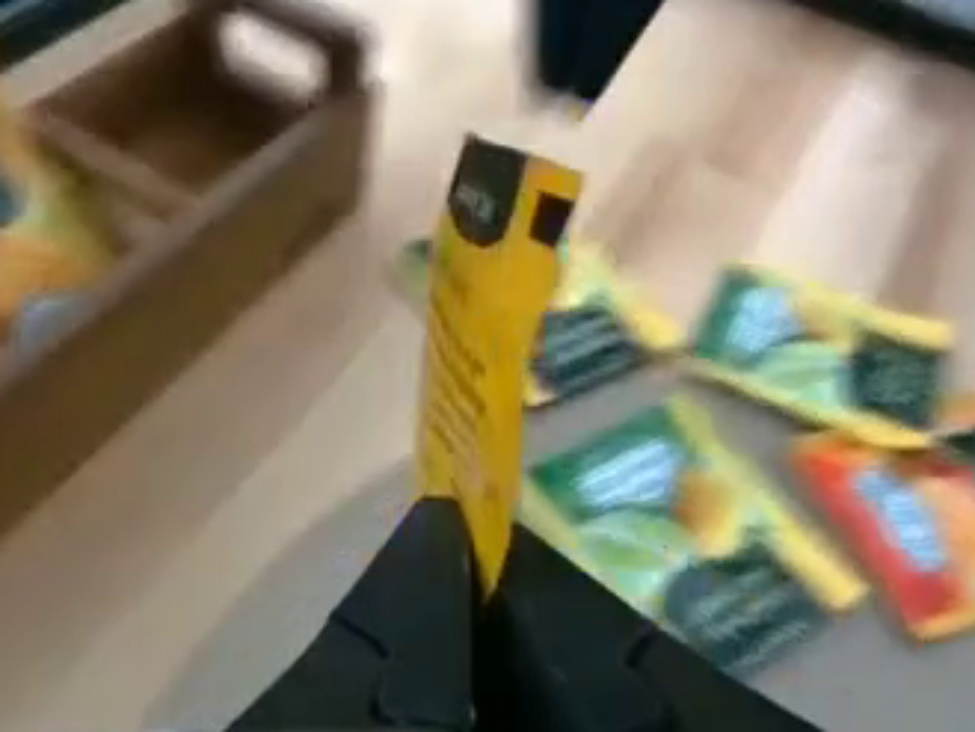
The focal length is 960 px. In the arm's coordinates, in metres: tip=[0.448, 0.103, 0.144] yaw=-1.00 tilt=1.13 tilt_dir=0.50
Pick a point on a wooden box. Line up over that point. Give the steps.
Wooden box: at (69, 238)
Where the gripper would land: (476, 546)
Error right in the picture: about -0.086 m
Error up in the picture: about 0.151 m
Picture right, in the arm's axes = (cos(yaw), sin(yaw)) = (cos(-1.00), sin(-1.00)) = (0.540, -0.841)
Picture up, in the arm's axes = (-sin(yaw), cos(yaw)) = (0.841, 0.540)
Move = error right * picture right + error up * picture up = -0.086 * (0.540, -0.841) + 0.151 * (0.841, 0.540) = (0.081, 0.154) m
Goal = tip + move = (0.448, 0.103) + (0.081, 0.154) = (0.529, 0.257) m
Length of the move = sqrt(0.081^2 + 0.154^2) = 0.174 m
Already lined up (within 0.02 m)? 0.174 >= 0.02, so no
